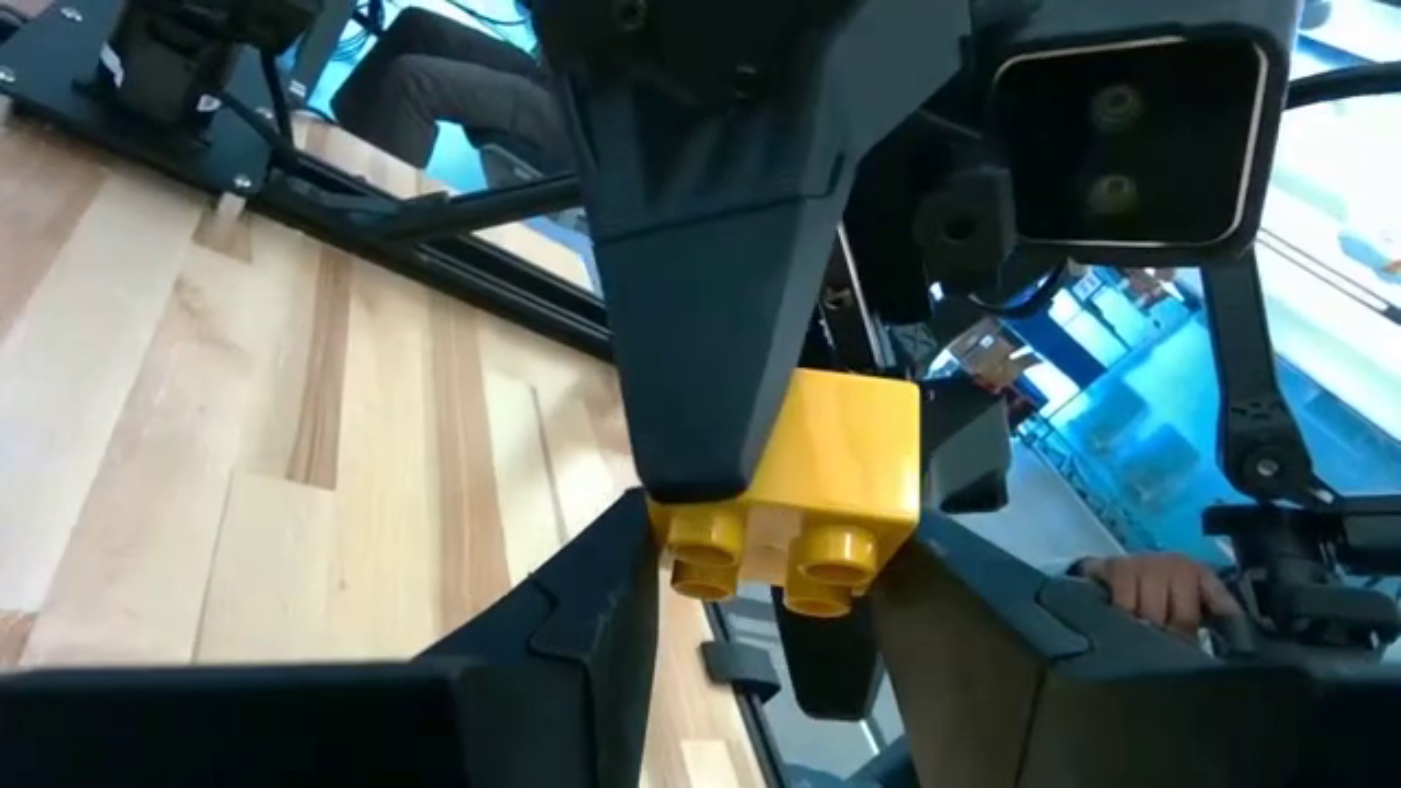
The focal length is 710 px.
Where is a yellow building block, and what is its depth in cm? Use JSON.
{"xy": [811, 535], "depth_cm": 8.8}
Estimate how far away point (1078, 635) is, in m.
0.06
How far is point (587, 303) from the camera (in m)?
0.62
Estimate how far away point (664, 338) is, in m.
0.09
